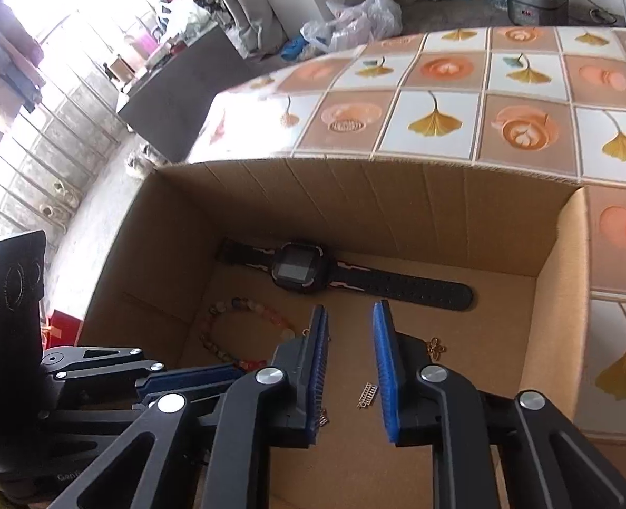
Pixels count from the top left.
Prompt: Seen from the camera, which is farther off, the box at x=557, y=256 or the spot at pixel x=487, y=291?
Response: the spot at pixel x=487, y=291

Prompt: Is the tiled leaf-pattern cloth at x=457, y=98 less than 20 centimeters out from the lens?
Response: no

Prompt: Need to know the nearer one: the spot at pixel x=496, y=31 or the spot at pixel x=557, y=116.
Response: the spot at pixel x=557, y=116

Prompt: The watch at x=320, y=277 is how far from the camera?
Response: 24.9 centimeters

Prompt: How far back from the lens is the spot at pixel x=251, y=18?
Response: 127.6 centimeters

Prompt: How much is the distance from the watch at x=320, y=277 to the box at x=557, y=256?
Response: 16.8 centimeters

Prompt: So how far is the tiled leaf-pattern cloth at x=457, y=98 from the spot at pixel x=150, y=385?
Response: 36.0 centimeters

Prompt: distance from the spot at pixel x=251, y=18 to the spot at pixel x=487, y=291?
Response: 165.8 centimeters

